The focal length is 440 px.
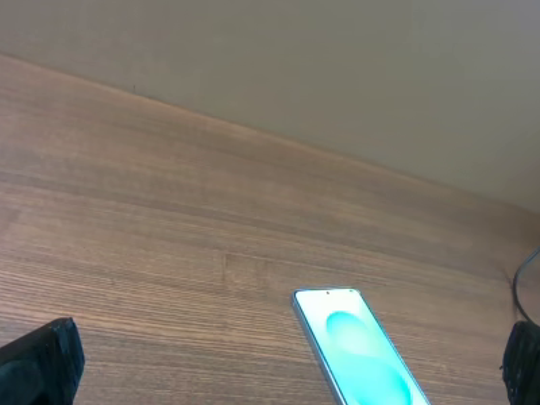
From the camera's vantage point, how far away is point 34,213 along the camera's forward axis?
351mm

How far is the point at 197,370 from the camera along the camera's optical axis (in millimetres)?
288

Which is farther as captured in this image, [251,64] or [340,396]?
[251,64]

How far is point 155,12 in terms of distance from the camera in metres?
0.53

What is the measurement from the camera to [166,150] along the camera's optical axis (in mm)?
497

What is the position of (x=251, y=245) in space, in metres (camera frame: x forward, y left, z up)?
(0.413, 0.016, -0.039)

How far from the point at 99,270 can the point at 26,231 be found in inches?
2.46

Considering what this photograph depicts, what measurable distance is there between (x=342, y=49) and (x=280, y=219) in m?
0.27

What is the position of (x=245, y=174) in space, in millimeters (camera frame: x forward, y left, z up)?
(516, 28, 33)

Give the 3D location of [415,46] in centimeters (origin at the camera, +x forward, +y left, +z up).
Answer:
(58.3, -20.0, 21.5)

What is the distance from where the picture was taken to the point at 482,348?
405 millimetres

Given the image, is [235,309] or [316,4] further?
[316,4]

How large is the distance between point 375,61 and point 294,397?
45.9 centimetres

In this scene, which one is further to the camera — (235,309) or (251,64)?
(251,64)

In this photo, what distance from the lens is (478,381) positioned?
367 millimetres

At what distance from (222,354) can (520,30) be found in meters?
0.59

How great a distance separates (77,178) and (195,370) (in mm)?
213

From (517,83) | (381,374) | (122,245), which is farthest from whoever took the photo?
(517,83)

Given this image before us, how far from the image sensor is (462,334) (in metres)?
0.41

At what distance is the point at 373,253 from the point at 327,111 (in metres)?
0.25

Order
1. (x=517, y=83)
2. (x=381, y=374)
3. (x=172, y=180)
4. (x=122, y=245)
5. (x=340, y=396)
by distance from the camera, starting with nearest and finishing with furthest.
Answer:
(x=340, y=396), (x=381, y=374), (x=122, y=245), (x=172, y=180), (x=517, y=83)

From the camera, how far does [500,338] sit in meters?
0.43

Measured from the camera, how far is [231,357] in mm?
304
